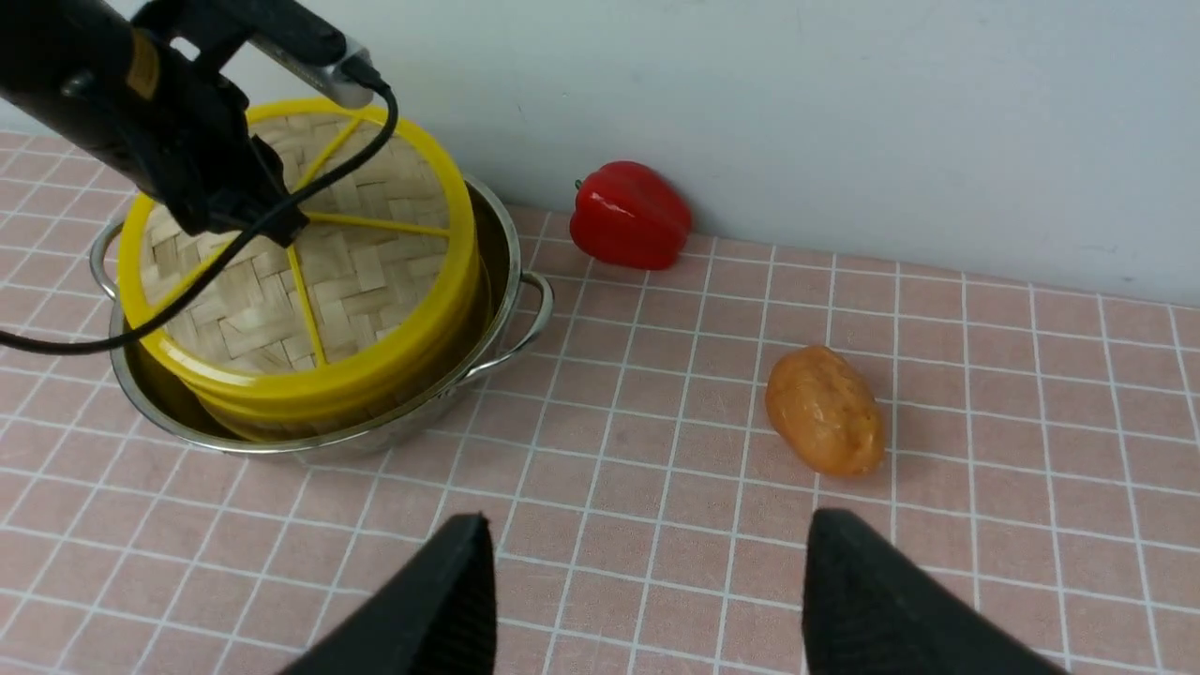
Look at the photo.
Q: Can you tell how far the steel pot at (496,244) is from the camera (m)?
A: 0.622
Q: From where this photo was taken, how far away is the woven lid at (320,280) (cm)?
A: 55.9
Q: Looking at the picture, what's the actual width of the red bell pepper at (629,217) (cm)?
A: 9.4
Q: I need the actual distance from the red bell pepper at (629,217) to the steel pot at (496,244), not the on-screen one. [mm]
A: 102
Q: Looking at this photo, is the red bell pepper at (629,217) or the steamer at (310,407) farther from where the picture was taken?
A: red bell pepper
